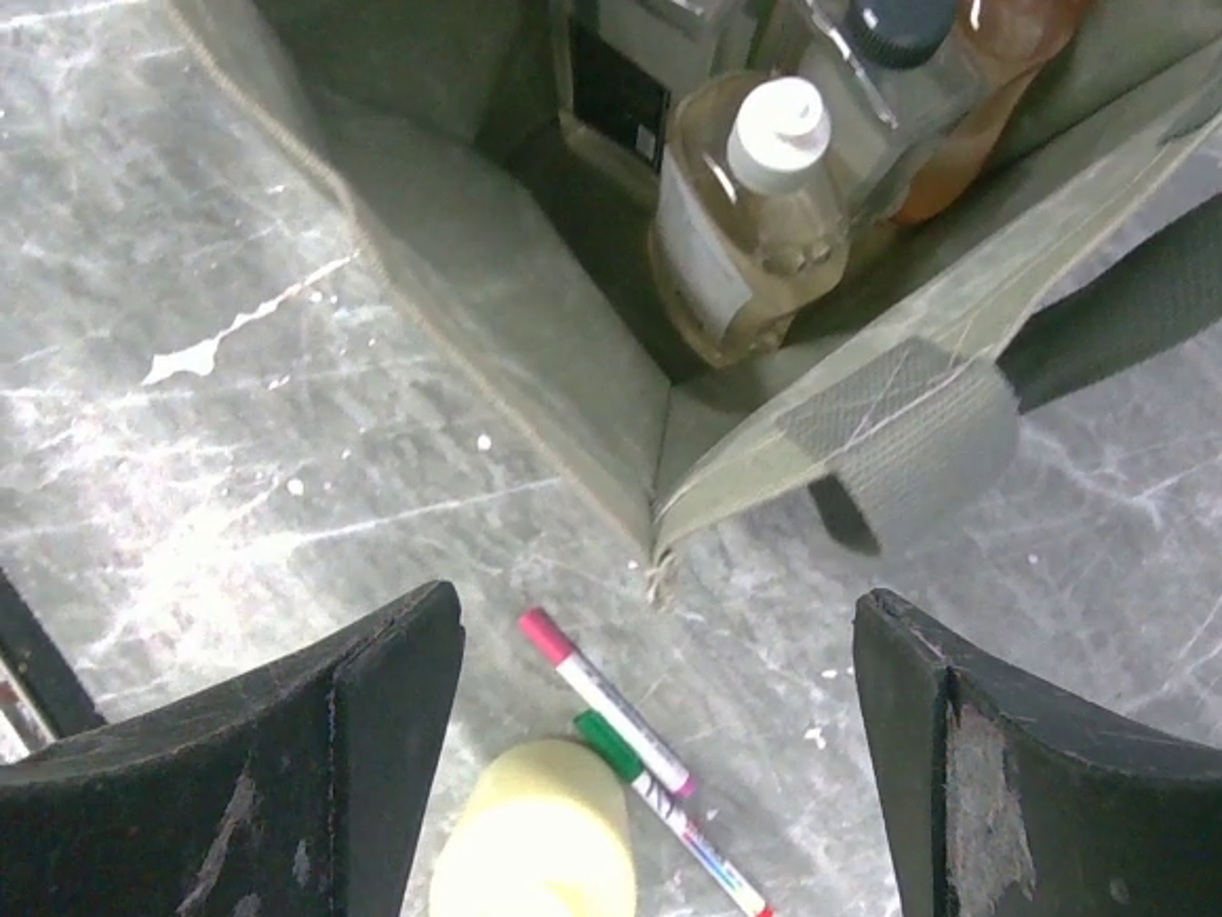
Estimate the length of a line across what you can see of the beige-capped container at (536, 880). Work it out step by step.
Real size: about 7.3 cm
Edge pixels: (432, 875), (633, 875)
Size in the image = 633 - 432 = 201 px
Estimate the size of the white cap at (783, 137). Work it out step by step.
Real size: about 3.0 cm
Edge pixels: (737, 114), (822, 156)
Size in the image = sqrt((822 - 737)^2 + (156 - 114)^2) = 95 px
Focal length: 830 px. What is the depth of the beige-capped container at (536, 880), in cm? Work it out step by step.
Distance = focal length * real size / size in the image = 830 * 7.3 / 201 = 30.1 cm
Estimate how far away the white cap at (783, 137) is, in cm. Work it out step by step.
Distance = focal length * real size / size in the image = 830 * 3.0 / 95 = 26.2 cm
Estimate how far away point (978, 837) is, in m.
0.089
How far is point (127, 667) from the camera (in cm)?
39.6
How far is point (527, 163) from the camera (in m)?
0.426
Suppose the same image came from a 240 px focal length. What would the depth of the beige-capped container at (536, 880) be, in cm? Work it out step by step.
Distance = focal length * real size / size in the image = 240 * 7.3 / 201 = 8.7 cm
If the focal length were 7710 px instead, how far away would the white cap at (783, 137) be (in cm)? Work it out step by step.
Distance = focal length * real size / size in the image = 7710 * 3.0 / 95 = 243.5 cm
